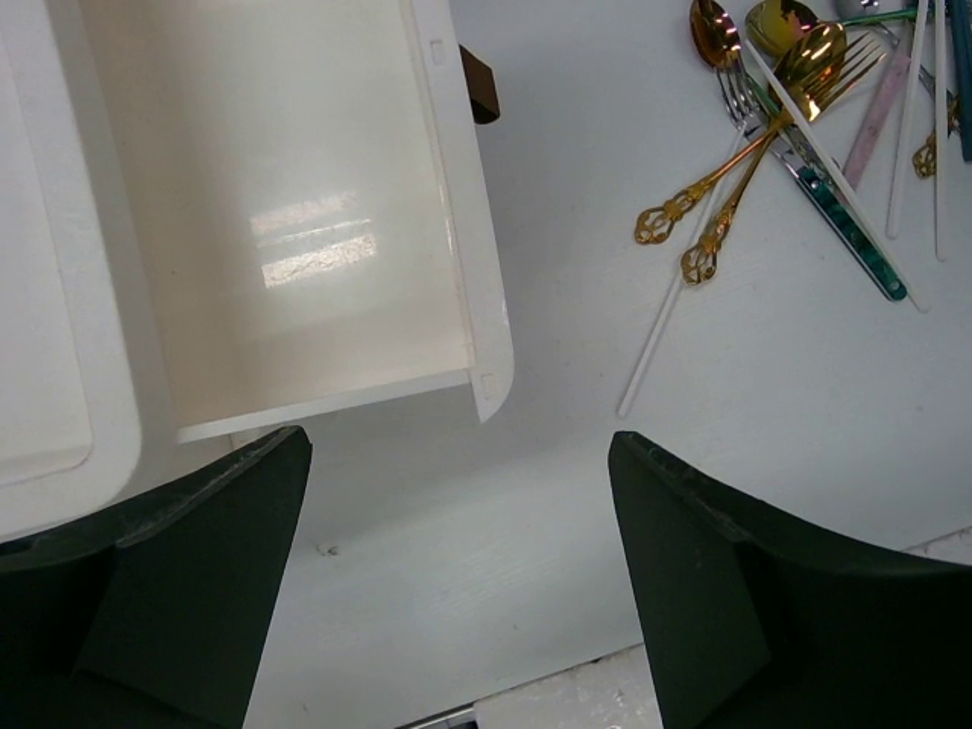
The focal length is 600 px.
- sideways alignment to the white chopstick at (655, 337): Right 5.2in.
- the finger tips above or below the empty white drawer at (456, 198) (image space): Below.
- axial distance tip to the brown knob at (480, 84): 6.5in.
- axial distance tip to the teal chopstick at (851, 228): 10.6in.
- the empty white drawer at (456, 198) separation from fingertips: 4.1in.
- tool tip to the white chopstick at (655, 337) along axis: 8.3in.
